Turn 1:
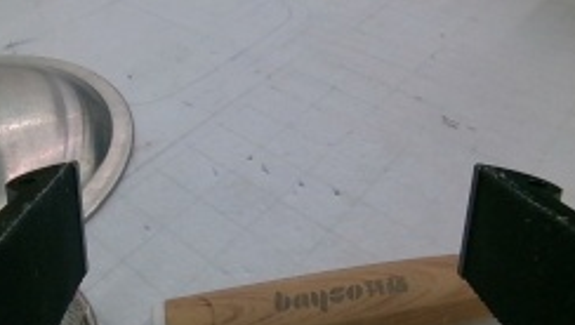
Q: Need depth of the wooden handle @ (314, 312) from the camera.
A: 14.7 cm
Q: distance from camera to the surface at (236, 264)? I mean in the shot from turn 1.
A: 17.7 cm
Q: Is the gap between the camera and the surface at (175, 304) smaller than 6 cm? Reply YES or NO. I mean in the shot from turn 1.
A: NO
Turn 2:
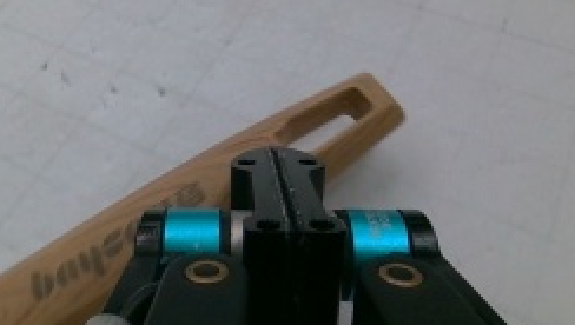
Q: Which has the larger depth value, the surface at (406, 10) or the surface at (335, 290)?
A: The surface at (406, 10)
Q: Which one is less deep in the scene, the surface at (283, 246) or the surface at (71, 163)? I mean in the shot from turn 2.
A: The surface at (283, 246)
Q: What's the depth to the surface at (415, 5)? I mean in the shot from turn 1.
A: 33.6 cm
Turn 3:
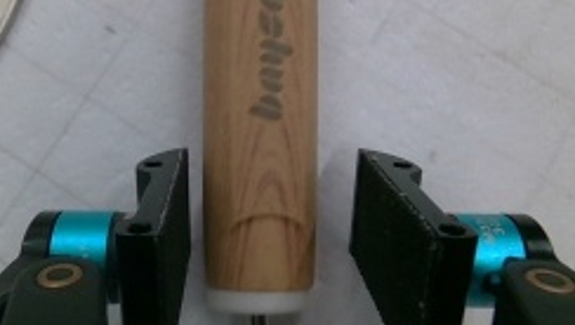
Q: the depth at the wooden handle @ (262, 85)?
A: 9.7 cm
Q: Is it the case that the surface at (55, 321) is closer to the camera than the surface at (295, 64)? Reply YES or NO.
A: YES
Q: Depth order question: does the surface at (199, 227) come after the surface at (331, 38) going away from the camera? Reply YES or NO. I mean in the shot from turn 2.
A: NO
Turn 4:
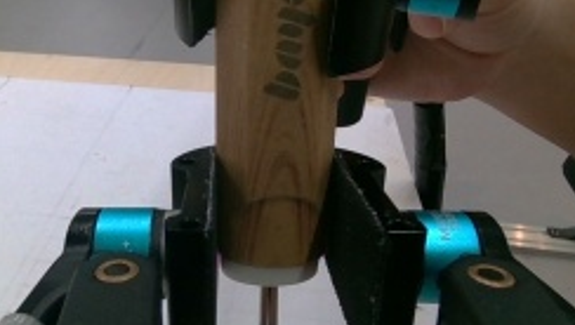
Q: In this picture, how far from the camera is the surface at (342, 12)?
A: 8.5 cm
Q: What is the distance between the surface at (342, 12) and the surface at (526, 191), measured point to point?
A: 163.4 cm
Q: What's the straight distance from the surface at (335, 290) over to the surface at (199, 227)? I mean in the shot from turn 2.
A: 2.3 cm
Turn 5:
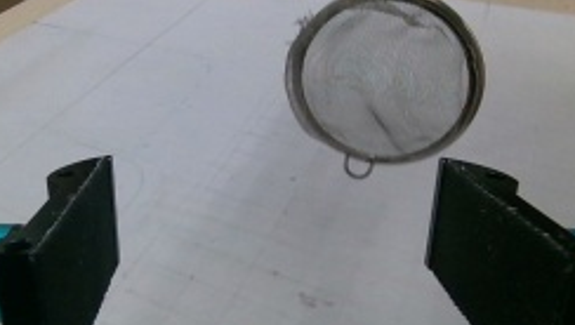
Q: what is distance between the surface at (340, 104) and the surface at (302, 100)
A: 1.4 cm
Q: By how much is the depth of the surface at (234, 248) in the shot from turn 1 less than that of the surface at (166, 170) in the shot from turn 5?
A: 12.3 cm
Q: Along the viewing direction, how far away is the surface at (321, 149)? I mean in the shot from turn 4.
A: 8.8 cm
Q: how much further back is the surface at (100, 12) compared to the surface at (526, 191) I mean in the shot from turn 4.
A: 84.9 cm
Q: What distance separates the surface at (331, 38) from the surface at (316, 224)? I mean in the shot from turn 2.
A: 9.0 cm
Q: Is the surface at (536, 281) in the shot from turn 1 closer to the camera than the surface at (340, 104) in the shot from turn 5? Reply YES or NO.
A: YES
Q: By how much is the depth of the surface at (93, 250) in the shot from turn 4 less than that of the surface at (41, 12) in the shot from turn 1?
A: 22.8 cm
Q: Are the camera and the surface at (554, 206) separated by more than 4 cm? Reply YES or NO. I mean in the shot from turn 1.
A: YES
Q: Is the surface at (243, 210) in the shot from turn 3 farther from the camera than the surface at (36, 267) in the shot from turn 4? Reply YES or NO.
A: NO
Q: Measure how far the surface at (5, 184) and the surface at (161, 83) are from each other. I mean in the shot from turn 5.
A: 13.9 cm
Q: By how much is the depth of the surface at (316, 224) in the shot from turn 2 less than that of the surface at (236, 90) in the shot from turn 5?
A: 29.8 cm
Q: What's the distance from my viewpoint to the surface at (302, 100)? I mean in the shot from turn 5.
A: 19.3 cm
